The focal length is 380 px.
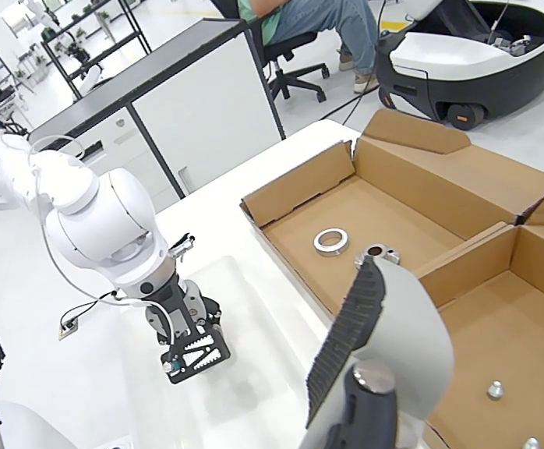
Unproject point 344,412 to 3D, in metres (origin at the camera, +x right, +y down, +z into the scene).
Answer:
(0.015, 0.039, 0.079)

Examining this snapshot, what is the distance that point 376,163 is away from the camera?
692 mm

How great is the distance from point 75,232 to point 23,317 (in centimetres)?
208.2

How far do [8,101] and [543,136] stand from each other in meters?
4.947

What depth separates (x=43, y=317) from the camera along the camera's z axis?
184.2 centimetres

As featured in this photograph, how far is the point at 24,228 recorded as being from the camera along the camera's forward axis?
113.72 inches

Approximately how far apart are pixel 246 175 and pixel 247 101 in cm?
34.1

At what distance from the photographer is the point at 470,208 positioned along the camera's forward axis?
1.773ft

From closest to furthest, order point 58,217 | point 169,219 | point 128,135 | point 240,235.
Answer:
point 58,217, point 240,235, point 169,219, point 128,135

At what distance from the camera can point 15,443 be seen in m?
0.385

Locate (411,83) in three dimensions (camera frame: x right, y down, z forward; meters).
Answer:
(0.596, -0.619, 1.891)

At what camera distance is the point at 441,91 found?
1.812m

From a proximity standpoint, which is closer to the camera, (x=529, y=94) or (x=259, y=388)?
(x=259, y=388)

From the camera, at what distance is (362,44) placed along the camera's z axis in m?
2.326

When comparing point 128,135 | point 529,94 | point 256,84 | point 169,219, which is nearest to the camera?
point 169,219

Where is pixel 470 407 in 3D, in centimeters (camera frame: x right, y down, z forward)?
(19.6, 18.1, 39.6)

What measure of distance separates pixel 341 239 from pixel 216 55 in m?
0.670

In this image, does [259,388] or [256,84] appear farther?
[256,84]

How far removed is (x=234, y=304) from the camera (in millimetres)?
592

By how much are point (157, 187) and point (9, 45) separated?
541.6cm

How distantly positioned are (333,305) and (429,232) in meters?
0.177

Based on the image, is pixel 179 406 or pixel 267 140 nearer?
pixel 179 406

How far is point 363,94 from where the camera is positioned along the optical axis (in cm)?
241.5
